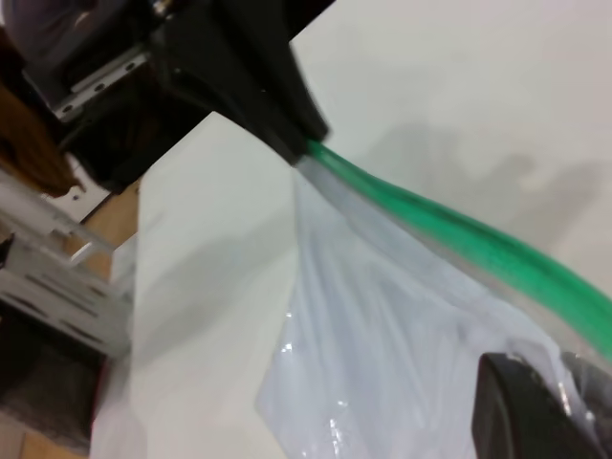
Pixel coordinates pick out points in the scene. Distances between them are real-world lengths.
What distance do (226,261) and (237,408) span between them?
154mm

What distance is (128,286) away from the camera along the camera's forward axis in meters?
1.405

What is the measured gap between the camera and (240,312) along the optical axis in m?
0.489

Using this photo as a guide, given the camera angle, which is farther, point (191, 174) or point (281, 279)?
point (191, 174)

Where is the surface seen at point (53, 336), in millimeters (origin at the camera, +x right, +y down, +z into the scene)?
(-492, 203, 1166)

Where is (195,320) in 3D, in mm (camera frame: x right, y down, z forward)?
(-95, 78, 527)

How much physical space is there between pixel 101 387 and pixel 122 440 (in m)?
0.179

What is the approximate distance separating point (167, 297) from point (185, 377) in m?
0.107

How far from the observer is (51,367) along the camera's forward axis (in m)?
1.159

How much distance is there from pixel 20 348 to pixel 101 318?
15.8 centimetres

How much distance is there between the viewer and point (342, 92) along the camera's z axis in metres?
0.561

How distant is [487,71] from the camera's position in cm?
44.4

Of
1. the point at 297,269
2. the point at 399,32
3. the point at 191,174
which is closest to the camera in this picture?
the point at 297,269

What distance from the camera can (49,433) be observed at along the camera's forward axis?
3.814ft

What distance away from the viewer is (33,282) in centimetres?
112.0

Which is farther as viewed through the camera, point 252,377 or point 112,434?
point 112,434

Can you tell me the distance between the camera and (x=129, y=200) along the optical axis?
2.899m

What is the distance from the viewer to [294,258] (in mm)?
478

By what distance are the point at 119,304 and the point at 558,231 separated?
1146mm

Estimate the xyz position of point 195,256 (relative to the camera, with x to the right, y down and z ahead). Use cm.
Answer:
(-10.5, 2.3, 58.3)

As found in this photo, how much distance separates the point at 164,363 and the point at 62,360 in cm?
75.8

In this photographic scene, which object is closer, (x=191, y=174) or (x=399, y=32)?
(x=399, y=32)

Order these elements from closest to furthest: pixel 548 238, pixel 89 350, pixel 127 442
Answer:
pixel 548 238
pixel 127 442
pixel 89 350
